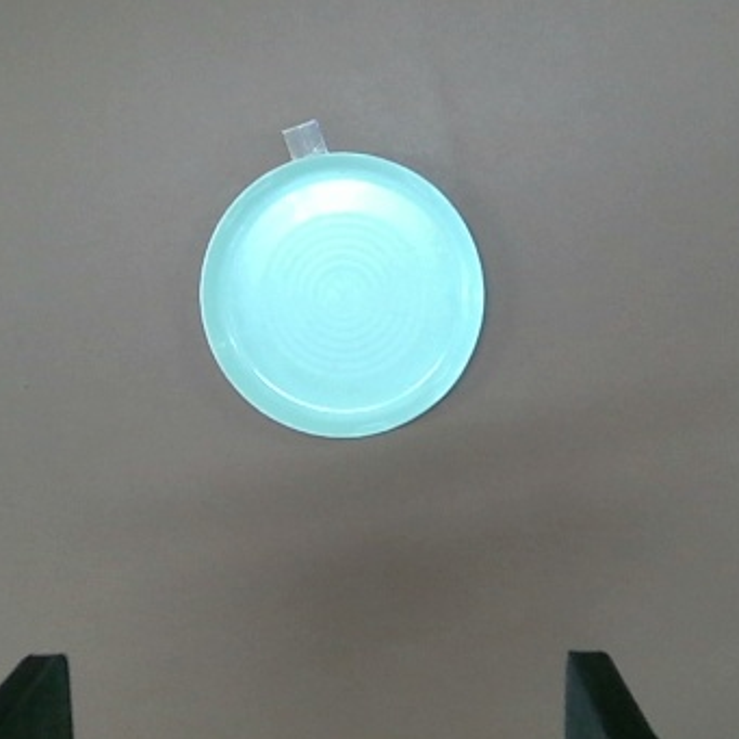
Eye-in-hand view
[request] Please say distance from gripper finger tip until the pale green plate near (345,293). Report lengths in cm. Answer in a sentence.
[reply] I'd put it at 40.7 centimeters.
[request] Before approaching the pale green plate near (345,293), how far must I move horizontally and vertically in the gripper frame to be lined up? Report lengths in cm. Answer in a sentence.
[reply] Go 0.7 centimeters to the left and 6.7 centimeters up.
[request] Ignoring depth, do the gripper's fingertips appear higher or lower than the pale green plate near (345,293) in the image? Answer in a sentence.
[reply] In the image, the gripper's fingertips appear lower than the pale green plate near (345,293).
